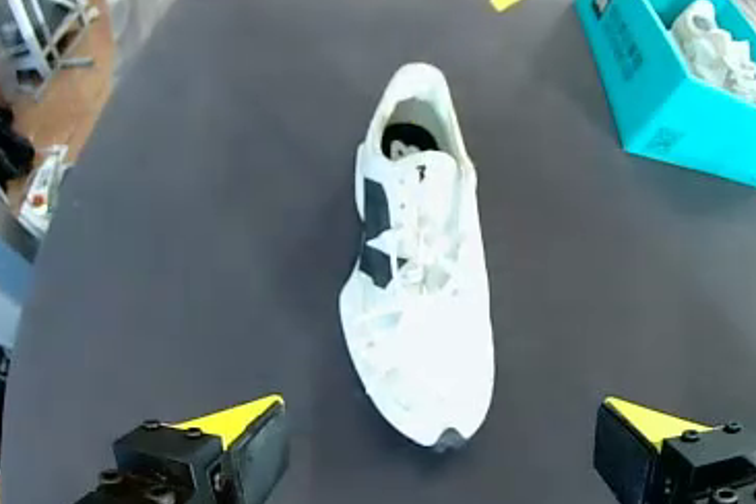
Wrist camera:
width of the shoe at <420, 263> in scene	92 millimetres.
